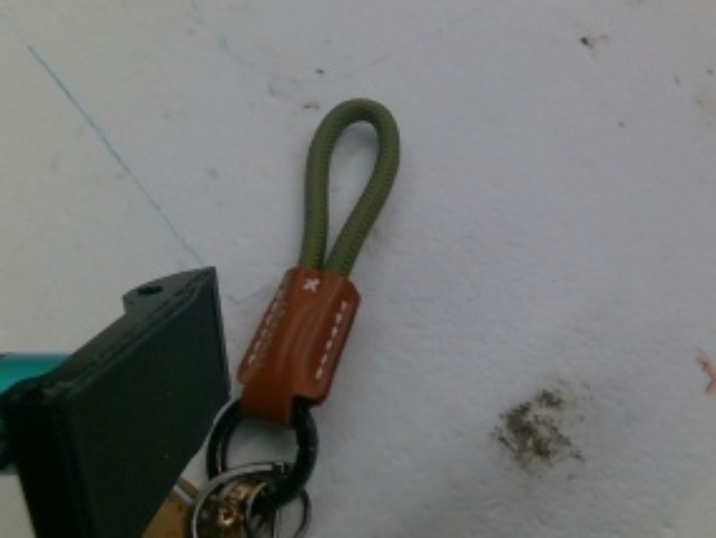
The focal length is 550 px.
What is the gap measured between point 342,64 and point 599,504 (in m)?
0.167

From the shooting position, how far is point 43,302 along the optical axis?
6.33 inches

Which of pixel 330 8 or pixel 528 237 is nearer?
pixel 528 237

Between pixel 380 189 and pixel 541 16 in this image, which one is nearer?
pixel 380 189

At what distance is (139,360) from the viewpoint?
0.074m

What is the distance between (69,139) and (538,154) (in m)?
0.155

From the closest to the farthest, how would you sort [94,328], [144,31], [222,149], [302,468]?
[302,468]
[94,328]
[222,149]
[144,31]

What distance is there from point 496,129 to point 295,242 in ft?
0.270

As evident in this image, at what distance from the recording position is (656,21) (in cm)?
21.8

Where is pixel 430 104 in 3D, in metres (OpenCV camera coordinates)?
(0.027, -0.060, 0.195)

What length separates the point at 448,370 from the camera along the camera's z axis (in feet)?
0.493

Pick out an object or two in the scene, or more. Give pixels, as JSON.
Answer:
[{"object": "olive cord keychain", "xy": [350, 187]}]

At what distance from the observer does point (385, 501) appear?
0.136 m

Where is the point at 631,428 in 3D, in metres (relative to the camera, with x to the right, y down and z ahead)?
(0.075, 0.044, 0.142)

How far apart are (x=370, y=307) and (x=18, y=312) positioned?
0.311 feet

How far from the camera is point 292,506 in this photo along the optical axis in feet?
0.442

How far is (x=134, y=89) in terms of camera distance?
0.197 meters

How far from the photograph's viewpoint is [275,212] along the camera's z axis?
6.84 inches
